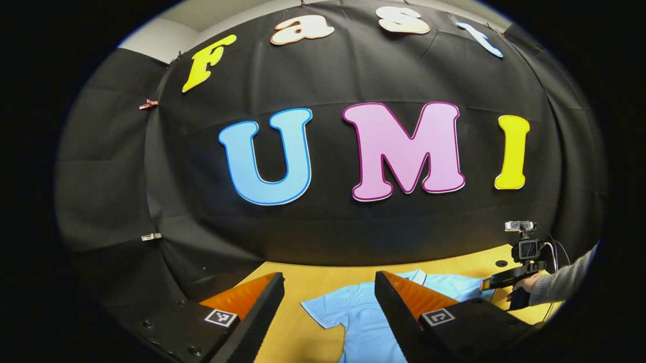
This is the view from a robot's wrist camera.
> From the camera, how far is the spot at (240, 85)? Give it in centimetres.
54.6 cm
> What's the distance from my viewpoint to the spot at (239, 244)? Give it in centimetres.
72.3 cm
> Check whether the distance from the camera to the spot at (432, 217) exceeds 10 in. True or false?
True
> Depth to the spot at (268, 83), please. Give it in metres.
0.530 m
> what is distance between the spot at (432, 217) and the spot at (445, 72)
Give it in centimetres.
56.7 cm
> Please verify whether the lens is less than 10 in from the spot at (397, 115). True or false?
False
